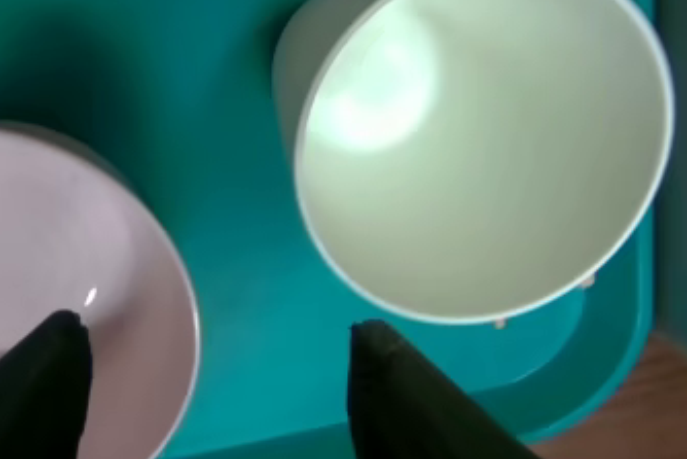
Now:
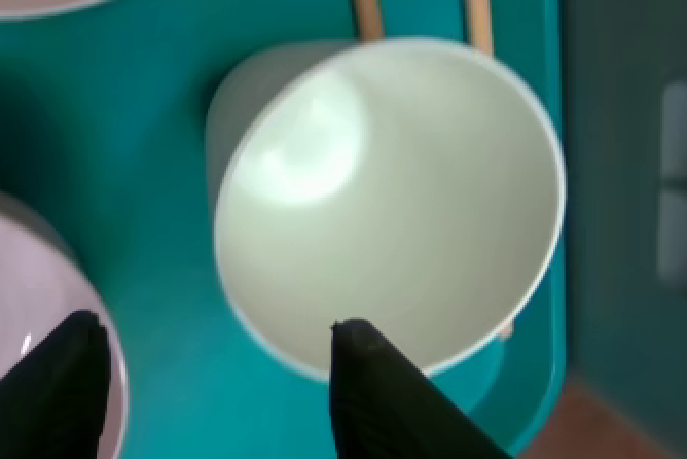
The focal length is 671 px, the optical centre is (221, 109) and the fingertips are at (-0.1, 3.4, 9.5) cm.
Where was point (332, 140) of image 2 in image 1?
[403, 80]
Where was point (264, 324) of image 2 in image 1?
[348, 265]
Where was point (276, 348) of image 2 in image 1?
[363, 288]
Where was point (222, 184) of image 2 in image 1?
[299, 126]
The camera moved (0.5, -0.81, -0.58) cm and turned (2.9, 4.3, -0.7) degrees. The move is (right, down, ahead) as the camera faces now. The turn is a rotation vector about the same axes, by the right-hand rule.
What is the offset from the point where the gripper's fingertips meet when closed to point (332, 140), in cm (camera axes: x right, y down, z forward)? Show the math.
Same point in image 1: (403, 80)
Lens distortion: small
Without the rotation = (403, 80) rotated by (-2.9, -4.3, 0.7) degrees = (350, 116)
Disparity in y = 116 − 140 = -24 px
Pixels from centre = 116 − 109 = 7 px
Depth = (focal length × move down − pixels from centre × move ahead) / disparity = (671 × (-0.81) − 7 × (-0.58)) / (-24) = (-543.51 − (-4.06)) / (-24) = -539.45 / (-24) = 22.5 cm
Right of the camera = (x − centre x) × depth / focal length = (332 − 221) × 22.5 / 671 = 3.7 cm
Down from the camera = (y − centre y) × depth / focal length = (140 − 109) × 22.5 / 671 = 1.0 cm
From the fingertips = (right, down, depth) − fingertips = (3.7, 1.0, 22.5) − (-0.1, 3.4, 9.5) = (3.8, -2.4, 13.0) cm
Between the fingers? no
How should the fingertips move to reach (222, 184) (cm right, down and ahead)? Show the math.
Same point in image 1: (299, 126)
Lens distortion: small
Without the rotation = (299, 126) rotated by (-2.9, -4.3, 0.7) degrees = (248, 161)
Disparity in x = 248 − 222 = 26 px
Pixels from centre = 248 − 221 = 27 px
Depth = (focal length × move right − pixels from centre × move ahead) / disparity = (671 × 0.5 − 27 × (-0.58)) / 26 = (335.5 − (-15.66)) / 26 = 351.16 / 26 = 13.5 cm
Right of the camera = (x − centre x) × depth / focal length = (222 − 221) × 13.5 / 671 = 0.0 cm
Down from the camera = (y − centre y) × depth / focal length = (184 − 109) × 13.5 / 671 = 1.5 cm
From the fingertips = (right, down, depth) − fingertips = (0.0, 1.5, 13.5) − (-0.1, 3.4, 9.5) = (0.1, -1.9, 4.0) cm
Between the fingers? no
